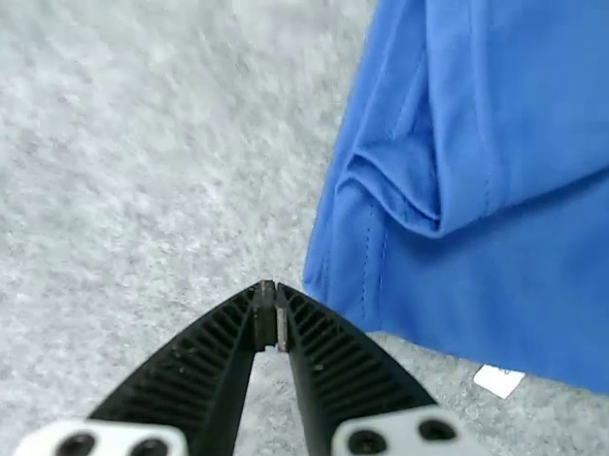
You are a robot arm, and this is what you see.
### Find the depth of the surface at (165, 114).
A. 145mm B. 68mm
A

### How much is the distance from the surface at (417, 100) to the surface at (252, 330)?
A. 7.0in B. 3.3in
B

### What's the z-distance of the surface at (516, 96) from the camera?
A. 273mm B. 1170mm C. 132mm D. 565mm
C

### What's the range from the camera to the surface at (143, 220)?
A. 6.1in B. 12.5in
A

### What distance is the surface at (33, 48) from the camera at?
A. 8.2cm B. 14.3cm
B

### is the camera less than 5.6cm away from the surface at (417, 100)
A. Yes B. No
B

